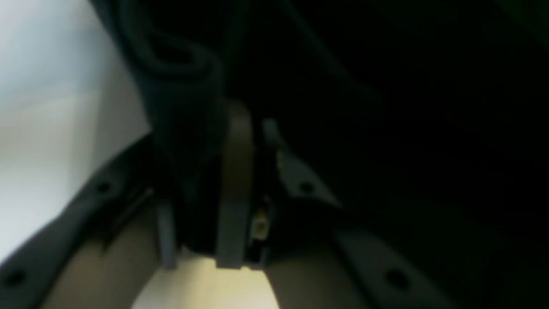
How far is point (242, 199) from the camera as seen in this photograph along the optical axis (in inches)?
3.70

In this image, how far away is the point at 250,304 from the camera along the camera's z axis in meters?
0.11

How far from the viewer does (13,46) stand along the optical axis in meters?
0.11

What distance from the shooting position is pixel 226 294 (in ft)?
0.36

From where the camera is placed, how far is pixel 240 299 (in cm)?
11.0
